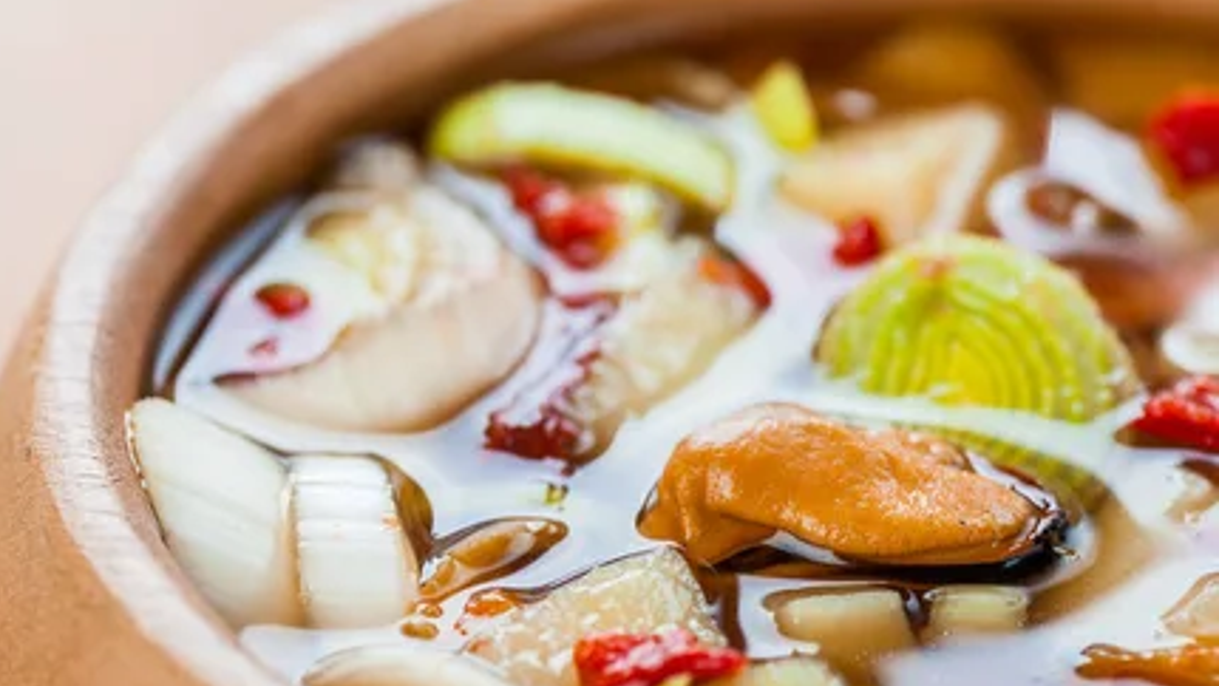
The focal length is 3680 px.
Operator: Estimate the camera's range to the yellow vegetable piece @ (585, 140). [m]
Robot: 0.396 metres
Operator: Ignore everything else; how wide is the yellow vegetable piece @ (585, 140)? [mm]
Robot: 9 millimetres
